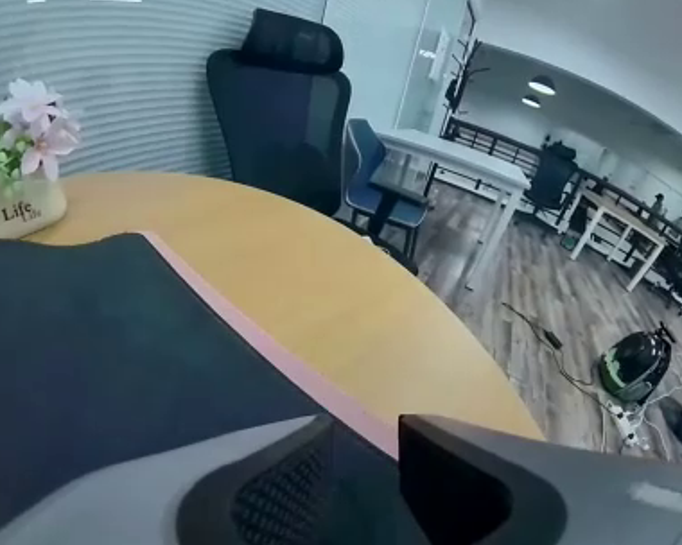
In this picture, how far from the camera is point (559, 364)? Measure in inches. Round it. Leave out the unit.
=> 51
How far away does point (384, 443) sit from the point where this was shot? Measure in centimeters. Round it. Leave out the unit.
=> 13
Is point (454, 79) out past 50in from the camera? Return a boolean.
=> True
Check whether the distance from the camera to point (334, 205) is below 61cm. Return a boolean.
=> False
